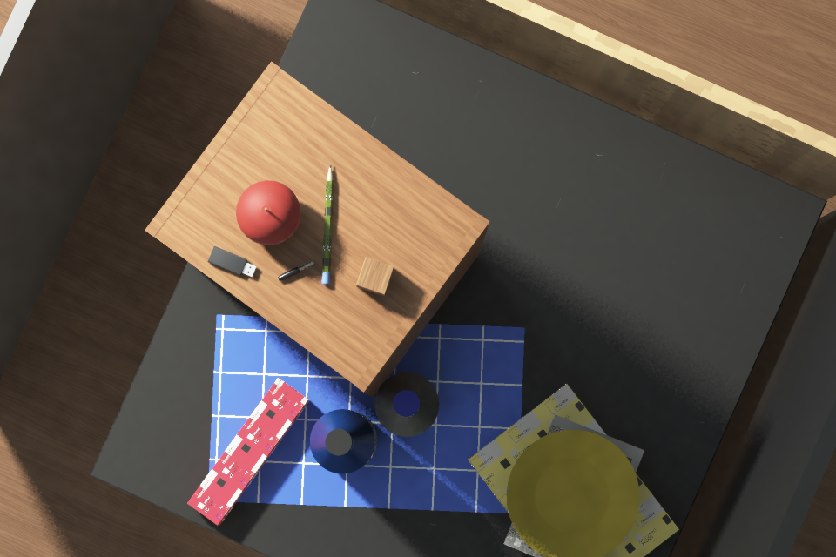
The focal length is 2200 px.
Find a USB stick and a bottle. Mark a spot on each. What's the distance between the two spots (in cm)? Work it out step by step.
USB stick: pixel (231, 262), depth: about 231.9 cm
Bottle: pixel (343, 441), depth: about 247.0 cm
Gap across the image: about 23.0 cm
Depth gap = 247.0 - 231.9 = 15.1 cm
Total distance = sqrt(gap across the image^2 + depth gap^2) = sqrt(23.0^2 + 15.1^2) = 27.5 cm
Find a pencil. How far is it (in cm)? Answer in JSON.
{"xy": [327, 228], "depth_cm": 232.1}
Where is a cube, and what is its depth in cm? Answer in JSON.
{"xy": [375, 276], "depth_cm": 229.4}
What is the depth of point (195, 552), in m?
3.485
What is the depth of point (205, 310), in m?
2.782
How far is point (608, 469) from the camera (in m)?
2.713
